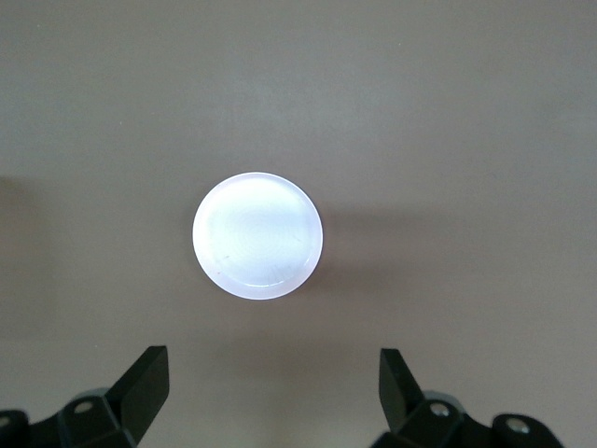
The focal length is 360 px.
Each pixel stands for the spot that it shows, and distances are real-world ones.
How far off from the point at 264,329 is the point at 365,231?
0.215 m

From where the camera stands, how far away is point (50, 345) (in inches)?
22.39

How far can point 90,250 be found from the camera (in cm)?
54.2

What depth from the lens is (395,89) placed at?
49.2cm

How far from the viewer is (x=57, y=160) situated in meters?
0.520

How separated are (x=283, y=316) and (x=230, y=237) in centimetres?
14.5

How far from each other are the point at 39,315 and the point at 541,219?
30.42 inches

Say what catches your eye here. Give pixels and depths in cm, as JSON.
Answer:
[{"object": "pale pink plate", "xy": [256, 235], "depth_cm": 52.9}]

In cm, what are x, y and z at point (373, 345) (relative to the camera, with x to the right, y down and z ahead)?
(11.2, 18.5, 55.4)

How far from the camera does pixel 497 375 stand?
0.553 m

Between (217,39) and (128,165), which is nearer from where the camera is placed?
(217,39)

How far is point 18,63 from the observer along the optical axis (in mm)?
497

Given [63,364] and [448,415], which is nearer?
[448,415]

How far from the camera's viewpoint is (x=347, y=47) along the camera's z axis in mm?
484

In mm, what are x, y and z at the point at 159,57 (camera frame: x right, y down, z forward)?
(-193, -231, 492)

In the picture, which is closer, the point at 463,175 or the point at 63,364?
the point at 463,175

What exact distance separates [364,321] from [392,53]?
38.4 centimetres

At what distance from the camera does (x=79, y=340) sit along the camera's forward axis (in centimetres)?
56.6
